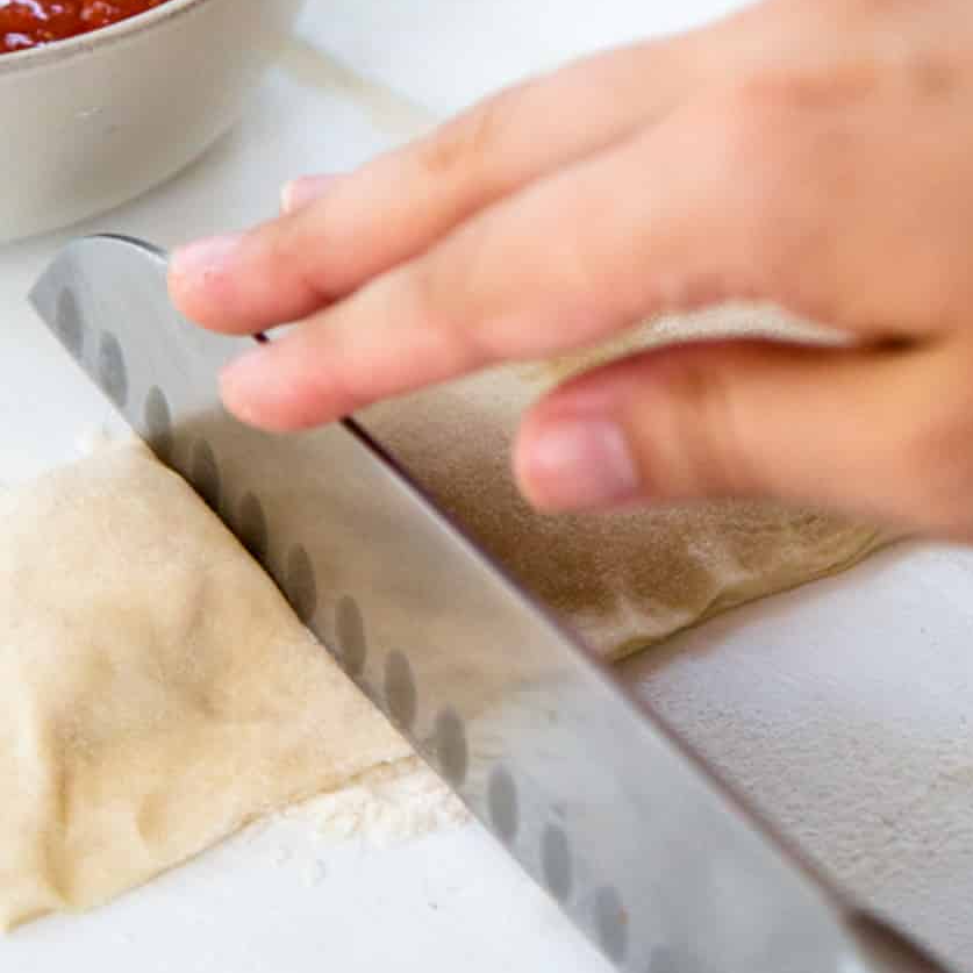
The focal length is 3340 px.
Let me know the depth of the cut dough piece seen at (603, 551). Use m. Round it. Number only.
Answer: 0.52
